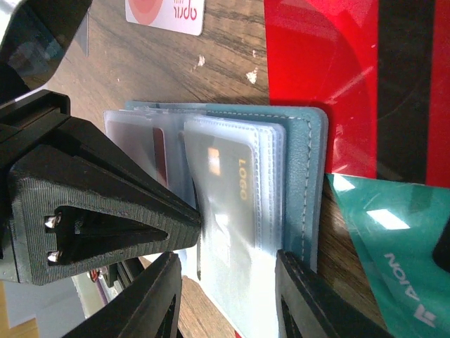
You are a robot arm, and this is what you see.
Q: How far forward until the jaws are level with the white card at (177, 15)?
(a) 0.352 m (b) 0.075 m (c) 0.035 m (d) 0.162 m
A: b
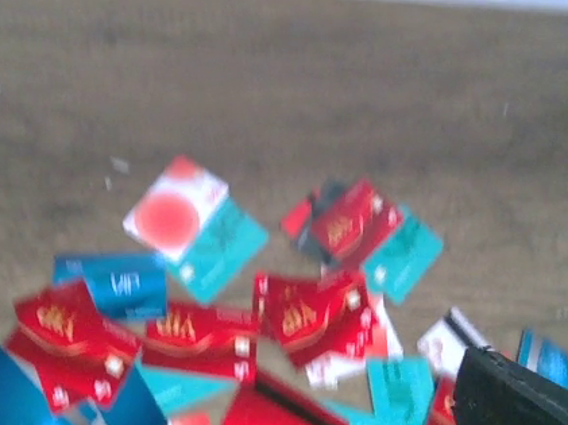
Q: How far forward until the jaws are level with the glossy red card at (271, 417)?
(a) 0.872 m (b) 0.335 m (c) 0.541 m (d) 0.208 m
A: d
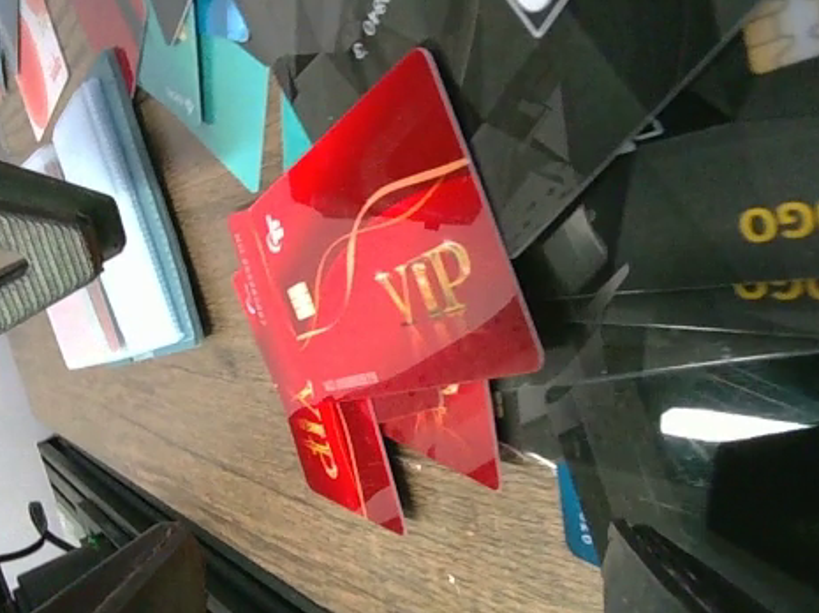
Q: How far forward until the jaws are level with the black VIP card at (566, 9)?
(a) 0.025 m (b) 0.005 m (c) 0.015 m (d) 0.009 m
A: a
